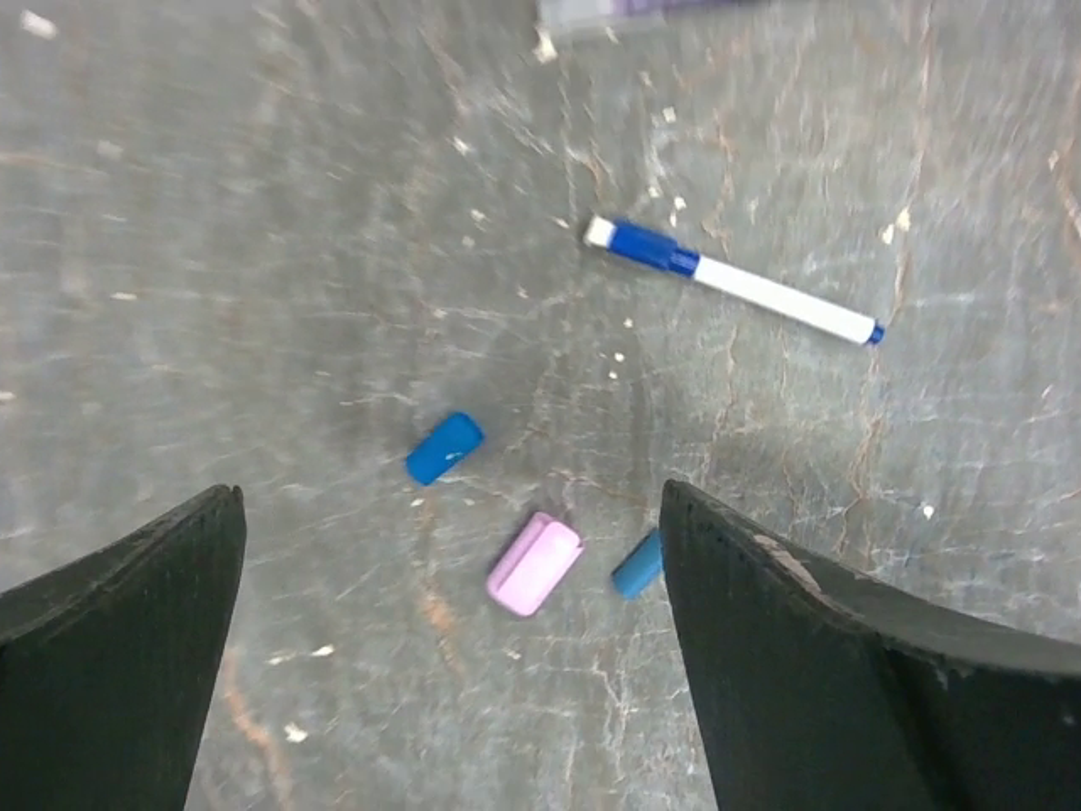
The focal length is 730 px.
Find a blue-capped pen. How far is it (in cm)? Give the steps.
Pixel: (629, 240)
Edges: (589, 226), (884, 334)
Apparent size = √((884 - 589)² + (334 - 226)²) = 314 px
Actual size ≈ 11.3 cm
Distance = focal length × actual size / apparent size = 730 × 11.3 / 314 = 26.3 cm
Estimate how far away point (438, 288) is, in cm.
28.8
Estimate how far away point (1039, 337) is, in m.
0.260
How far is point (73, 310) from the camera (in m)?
0.313
